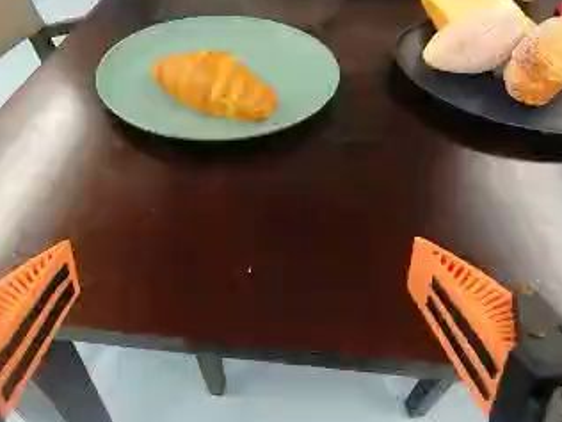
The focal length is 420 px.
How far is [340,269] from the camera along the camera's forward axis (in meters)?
0.298

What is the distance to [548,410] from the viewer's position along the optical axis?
4.50 inches

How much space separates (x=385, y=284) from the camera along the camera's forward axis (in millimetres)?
293

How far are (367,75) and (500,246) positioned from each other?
0.797 feet

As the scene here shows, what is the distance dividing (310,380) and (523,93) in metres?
0.720

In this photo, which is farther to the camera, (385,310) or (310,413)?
(310,413)

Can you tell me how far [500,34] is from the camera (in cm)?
45.0

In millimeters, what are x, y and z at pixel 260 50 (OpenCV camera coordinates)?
(-25, -191, 488)

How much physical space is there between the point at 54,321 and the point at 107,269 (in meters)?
0.129

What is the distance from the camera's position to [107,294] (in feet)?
0.887

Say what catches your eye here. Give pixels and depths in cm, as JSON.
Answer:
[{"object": "glossy dark wooden worktop", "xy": [246, 230], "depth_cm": 31.5}]

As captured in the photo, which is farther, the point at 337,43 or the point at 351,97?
the point at 337,43

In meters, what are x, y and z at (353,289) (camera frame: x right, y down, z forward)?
(0.046, 0.049, 0.288)

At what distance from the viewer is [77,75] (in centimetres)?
44.6

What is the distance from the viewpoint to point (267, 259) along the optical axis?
29.9 centimetres

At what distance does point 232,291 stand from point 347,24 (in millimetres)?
442

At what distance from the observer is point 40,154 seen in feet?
1.167

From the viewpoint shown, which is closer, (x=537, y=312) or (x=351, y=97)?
(x=537, y=312)
